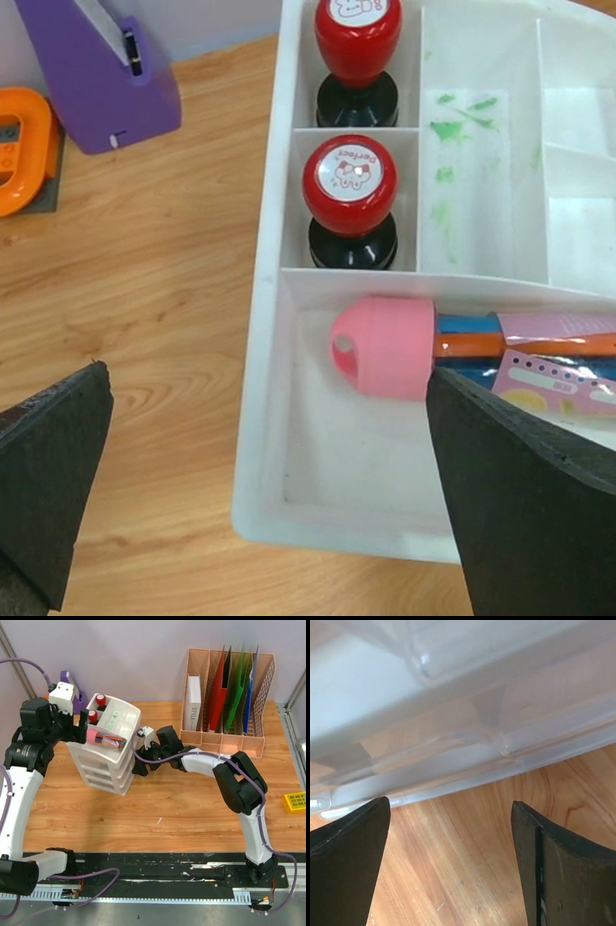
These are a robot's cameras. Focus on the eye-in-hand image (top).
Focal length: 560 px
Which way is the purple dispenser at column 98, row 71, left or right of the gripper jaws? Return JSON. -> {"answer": "left"}
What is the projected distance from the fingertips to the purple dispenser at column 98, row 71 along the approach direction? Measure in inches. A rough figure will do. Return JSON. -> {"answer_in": 15}
